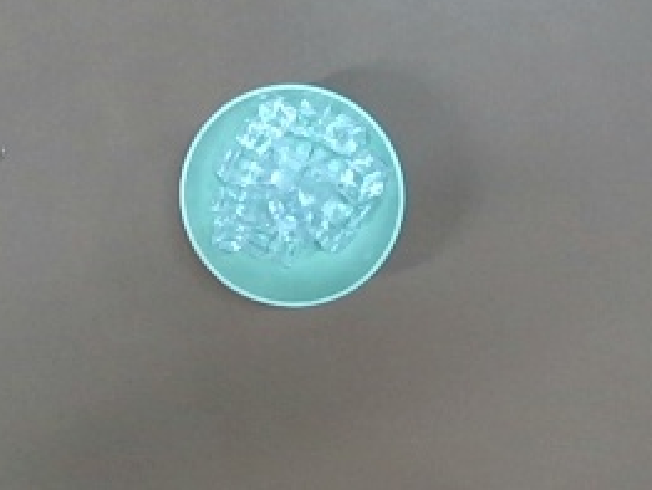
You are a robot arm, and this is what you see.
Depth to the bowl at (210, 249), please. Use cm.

Looks like 59.0cm.

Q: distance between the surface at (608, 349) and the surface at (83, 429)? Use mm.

It comes to 356mm.

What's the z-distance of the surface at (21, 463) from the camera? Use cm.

Roughly 67.8cm from the viewpoint.

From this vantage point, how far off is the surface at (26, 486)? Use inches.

26.8in or so.

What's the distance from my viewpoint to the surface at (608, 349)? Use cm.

Its depth is about 62.6cm.

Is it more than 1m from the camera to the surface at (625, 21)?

no

